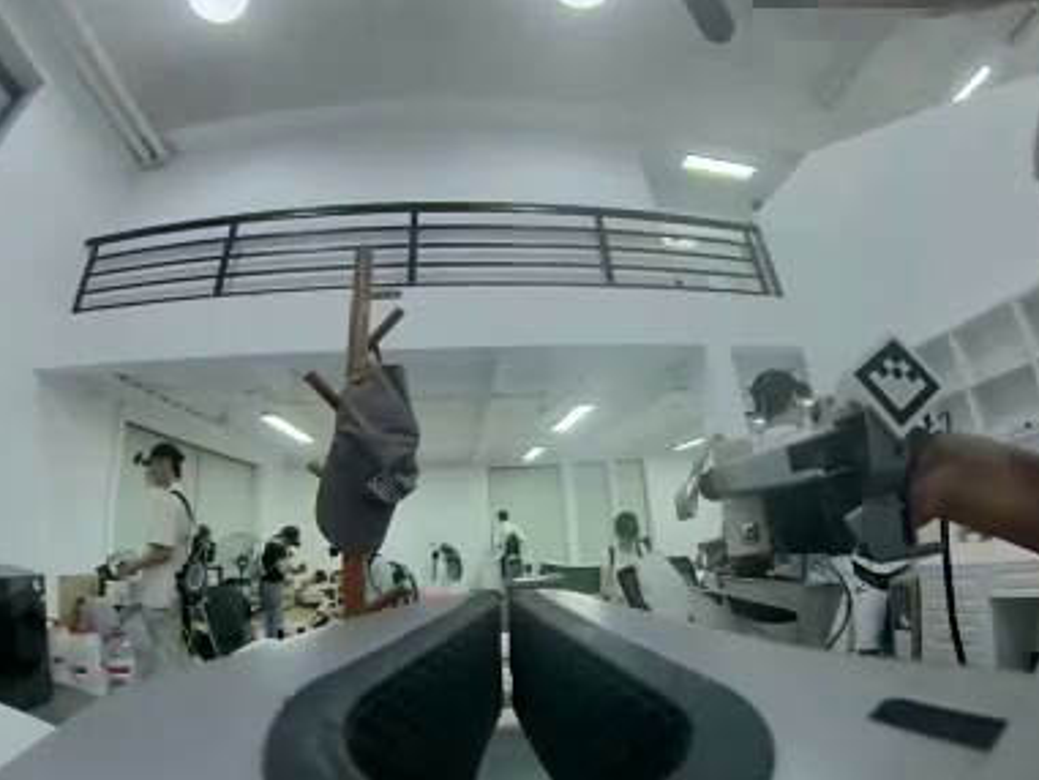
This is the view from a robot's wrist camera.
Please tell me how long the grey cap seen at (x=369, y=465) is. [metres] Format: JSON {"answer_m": 0.256}
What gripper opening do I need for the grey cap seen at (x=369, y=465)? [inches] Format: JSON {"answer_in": 4.5}
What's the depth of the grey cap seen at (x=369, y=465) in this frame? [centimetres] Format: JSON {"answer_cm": 49.8}
